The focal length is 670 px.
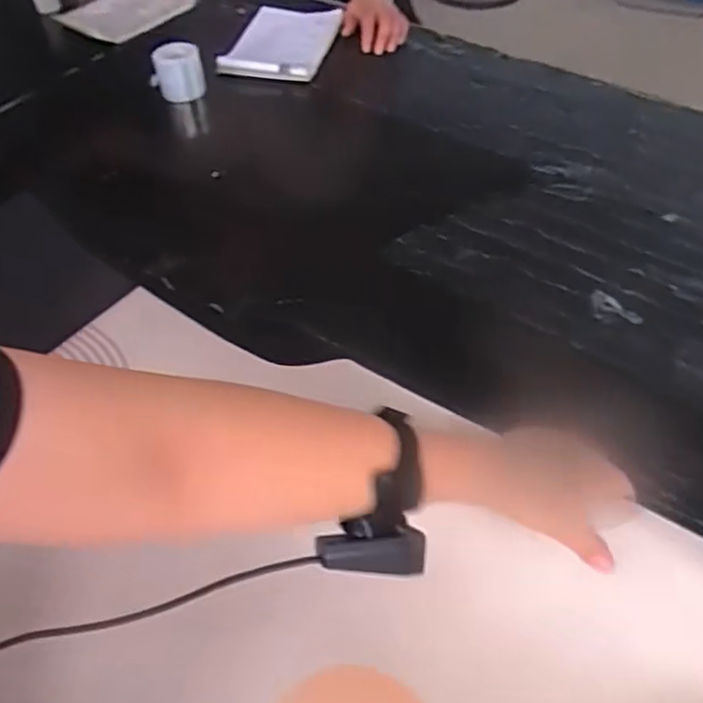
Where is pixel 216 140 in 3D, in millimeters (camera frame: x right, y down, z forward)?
(-235, -368, 1176)

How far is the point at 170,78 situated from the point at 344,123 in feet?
0.900

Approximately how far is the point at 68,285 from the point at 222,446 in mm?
507

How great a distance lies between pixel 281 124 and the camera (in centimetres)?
111.9

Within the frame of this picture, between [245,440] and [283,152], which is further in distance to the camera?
[283,152]

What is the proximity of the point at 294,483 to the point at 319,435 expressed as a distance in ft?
0.102

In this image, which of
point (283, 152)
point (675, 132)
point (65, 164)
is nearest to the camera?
point (675, 132)

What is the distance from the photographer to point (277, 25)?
46.71 inches

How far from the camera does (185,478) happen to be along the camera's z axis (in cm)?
34.0

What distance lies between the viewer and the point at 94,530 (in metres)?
0.326

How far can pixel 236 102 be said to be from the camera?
112.1 centimetres

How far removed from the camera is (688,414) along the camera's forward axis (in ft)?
2.115

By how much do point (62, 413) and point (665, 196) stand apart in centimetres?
78.9

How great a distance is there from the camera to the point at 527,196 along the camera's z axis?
0.870m

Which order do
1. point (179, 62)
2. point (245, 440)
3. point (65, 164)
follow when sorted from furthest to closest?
point (65, 164), point (179, 62), point (245, 440)

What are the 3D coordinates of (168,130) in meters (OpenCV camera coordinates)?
(-0.324, -0.392, 1.192)

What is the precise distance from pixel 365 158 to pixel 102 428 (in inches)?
33.67

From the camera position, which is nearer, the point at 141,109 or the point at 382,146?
the point at 382,146

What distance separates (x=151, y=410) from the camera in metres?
0.339

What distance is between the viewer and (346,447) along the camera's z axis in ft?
1.299

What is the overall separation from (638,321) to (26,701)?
2.167ft

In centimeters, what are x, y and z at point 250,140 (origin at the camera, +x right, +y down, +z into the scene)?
(-17.4, -36.1, 115.5)

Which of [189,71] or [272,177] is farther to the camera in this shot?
[272,177]
